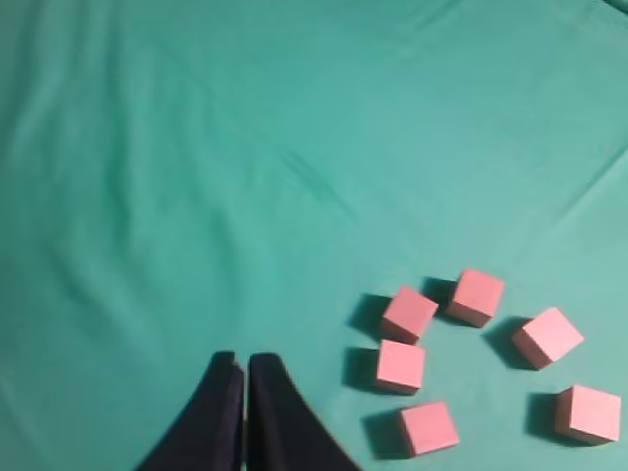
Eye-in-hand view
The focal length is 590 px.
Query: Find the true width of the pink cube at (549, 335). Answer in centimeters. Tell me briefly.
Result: 4.0 cm, roughly.
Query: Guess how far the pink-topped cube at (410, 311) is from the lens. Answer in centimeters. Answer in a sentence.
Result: I'd say 44.6 cm.
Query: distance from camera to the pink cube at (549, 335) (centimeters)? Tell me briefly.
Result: 43.0 cm or so.
